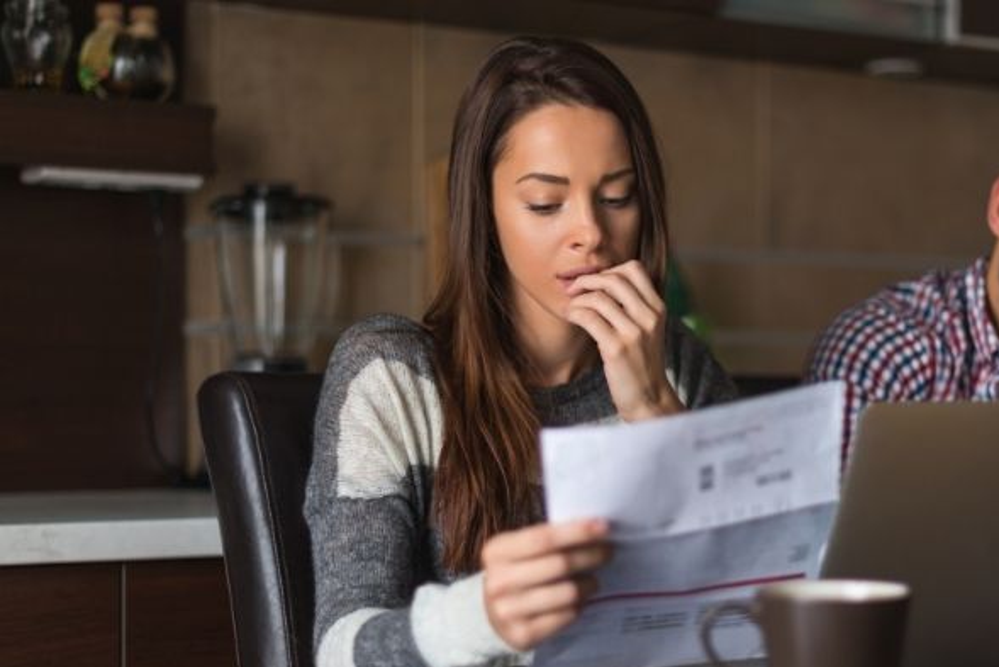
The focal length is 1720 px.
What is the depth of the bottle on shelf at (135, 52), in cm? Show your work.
Endpoints: (140, 4), (140, 100)
True size ~ 14.2 cm
Size in the image = 100 - 4 = 96 px
Depth = focal length * true size / size in the image = 1720 * 14.2 / 96 = 254.4 cm
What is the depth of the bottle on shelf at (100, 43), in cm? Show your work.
Endpoints: (111, 2), (85, 92)
True size ~ 13.9 cm
Size in the image = sqrt((111 - 85)**2 + (92 - 2)**2) = 94 px
Depth = focal length * true size / size in the image = 1720 * 13.9 / 94 = 254.3 cm
